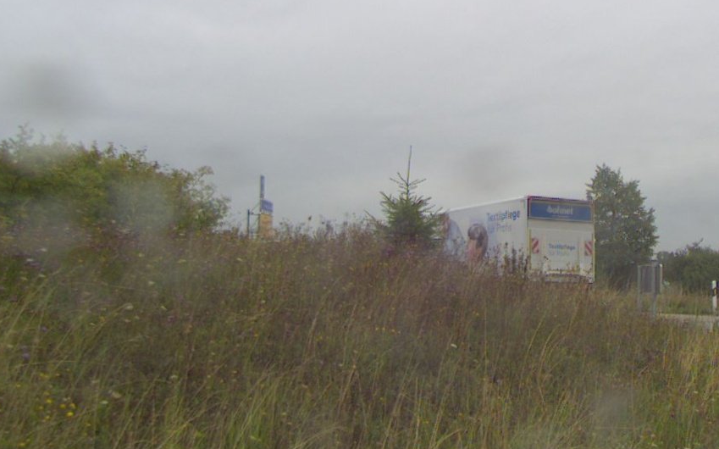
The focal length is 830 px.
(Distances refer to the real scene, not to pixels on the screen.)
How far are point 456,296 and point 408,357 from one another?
5.66 ft

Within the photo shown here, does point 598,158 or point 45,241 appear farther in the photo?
point 598,158

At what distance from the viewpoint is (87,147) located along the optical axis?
45.6 feet

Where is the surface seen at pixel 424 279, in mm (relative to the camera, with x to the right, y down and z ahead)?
(685, 552, 8650)

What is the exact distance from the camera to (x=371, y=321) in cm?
784

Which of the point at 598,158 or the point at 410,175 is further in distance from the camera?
the point at 598,158

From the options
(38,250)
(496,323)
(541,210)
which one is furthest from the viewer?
(541,210)

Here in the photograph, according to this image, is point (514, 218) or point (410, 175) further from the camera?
point (514, 218)

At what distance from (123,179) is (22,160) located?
4.63 ft

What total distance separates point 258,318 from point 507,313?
3448 millimetres

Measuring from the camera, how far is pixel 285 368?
5.45 metres

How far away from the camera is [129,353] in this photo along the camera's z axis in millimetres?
6061

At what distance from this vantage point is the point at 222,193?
15.0 metres

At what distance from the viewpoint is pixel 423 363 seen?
7126 mm

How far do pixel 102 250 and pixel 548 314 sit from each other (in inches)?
208

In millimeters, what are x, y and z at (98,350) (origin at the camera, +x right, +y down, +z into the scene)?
(-1722, 812, 5807)

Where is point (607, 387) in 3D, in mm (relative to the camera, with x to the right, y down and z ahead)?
(2324, 1472, 7585)

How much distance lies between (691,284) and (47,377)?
34810 mm

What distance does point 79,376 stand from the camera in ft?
18.4

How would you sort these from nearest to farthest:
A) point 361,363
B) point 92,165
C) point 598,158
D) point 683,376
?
point 361,363 → point 683,376 → point 92,165 → point 598,158

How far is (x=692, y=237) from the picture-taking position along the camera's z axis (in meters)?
39.5

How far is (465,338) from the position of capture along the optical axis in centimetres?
806

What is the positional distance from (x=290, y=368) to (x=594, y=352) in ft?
14.2
